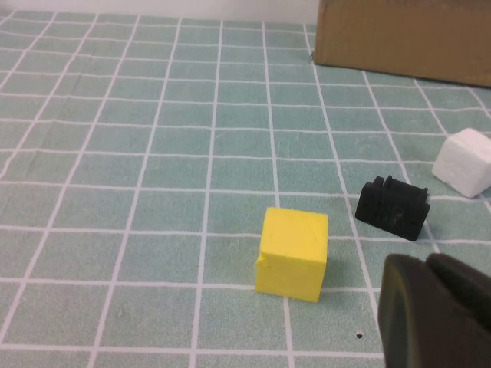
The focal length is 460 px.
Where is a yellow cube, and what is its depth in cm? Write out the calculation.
Location: (291, 253)
Endpoints: (285, 296), (301, 210)
Apparent span = √((301 − 285)² + (296 − 210)²) = 87 px
True span ≈ 4.8 cm
Depth = focal length × true span ÷ apparent span = 460 × 4.8 ÷ 87 = 25.4 cm
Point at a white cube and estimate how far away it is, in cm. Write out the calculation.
Location: (463, 161)
Endpoints: (452, 187), (485, 136)
Apparent span = √((485 − 452)² + (187 − 136)²) = 61 px
True span ≈ 4.1 cm
Depth = focal length × true span ÷ apparent span = 460 × 4.1 ÷ 61 = 30.9 cm
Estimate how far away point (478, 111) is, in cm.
41.8
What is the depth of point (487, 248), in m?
0.29
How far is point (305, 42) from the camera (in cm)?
51.9
